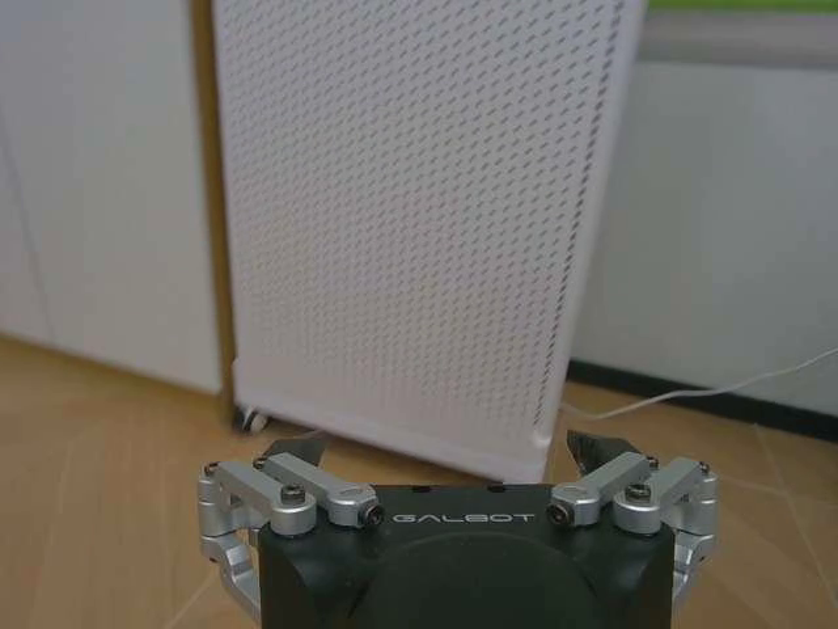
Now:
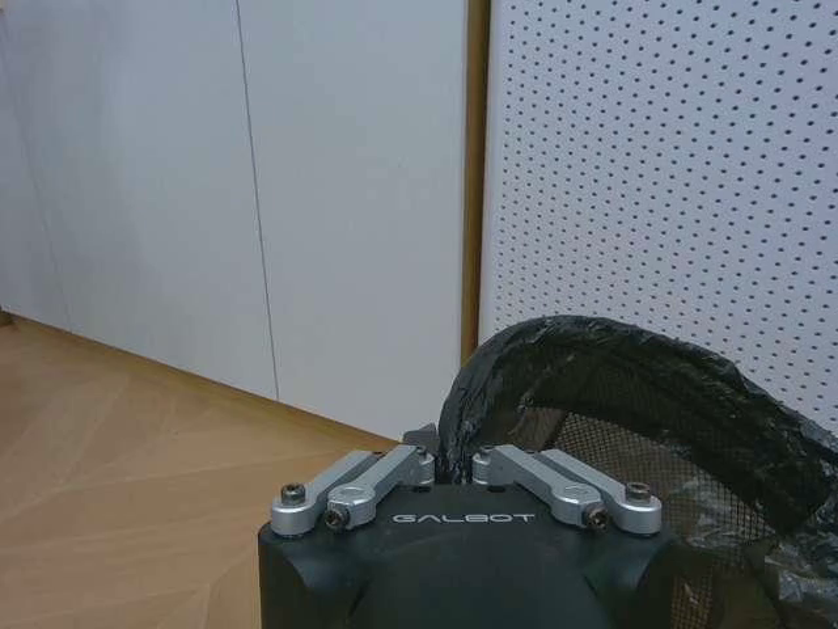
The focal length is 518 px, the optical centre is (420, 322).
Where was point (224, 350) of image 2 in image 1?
out of view
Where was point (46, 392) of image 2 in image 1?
out of view
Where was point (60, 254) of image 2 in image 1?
out of view
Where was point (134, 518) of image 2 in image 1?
out of view
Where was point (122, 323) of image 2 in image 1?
out of view
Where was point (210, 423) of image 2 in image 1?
out of view
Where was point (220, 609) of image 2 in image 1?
out of view
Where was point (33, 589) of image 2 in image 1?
out of view
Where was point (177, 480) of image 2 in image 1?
out of view
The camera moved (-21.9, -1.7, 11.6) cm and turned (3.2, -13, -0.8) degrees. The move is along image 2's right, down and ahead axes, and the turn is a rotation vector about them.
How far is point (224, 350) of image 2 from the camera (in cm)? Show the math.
Match in image 1: out of view, so can't triangulate
Estimated depth ≈ 107.0 cm
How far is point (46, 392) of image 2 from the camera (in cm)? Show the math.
Match in image 1: out of view, so can't triangulate
Estimated depth ≈ 120.7 cm
